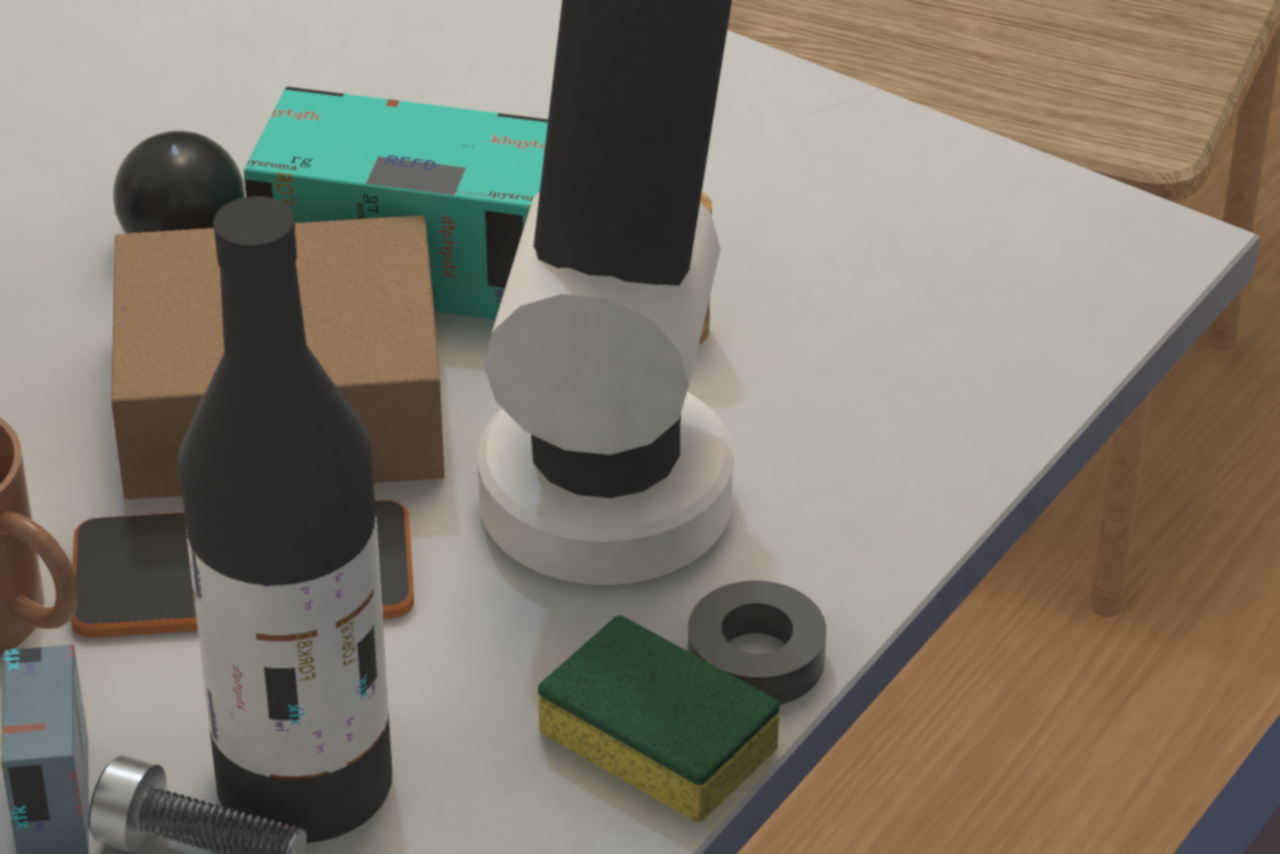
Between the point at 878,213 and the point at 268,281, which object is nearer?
the point at 268,281

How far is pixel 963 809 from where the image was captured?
2650 mm

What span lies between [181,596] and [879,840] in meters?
1.200

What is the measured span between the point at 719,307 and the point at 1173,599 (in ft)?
4.035

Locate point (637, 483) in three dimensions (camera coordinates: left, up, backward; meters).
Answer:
(0.001, -0.026, -1.529)

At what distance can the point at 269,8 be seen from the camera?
74.56 inches

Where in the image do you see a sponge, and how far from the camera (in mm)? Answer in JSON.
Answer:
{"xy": [658, 717], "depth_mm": 1432}

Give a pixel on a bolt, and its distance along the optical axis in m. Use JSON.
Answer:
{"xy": [153, 810], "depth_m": 1.396}

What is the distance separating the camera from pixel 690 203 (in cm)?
143.8

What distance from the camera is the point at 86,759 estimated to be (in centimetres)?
143.9

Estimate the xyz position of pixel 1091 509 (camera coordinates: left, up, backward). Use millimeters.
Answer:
(-393, -72, -2917)

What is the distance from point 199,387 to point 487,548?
5.99 inches

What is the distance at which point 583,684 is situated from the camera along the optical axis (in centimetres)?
144.7

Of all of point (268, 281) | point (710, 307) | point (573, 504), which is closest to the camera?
point (268, 281)

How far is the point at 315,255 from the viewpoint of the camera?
162.1 cm

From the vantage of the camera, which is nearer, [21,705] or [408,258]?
[21,705]

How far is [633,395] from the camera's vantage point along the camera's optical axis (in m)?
1.467

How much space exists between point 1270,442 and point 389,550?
5.231 ft

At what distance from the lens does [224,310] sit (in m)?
1.268
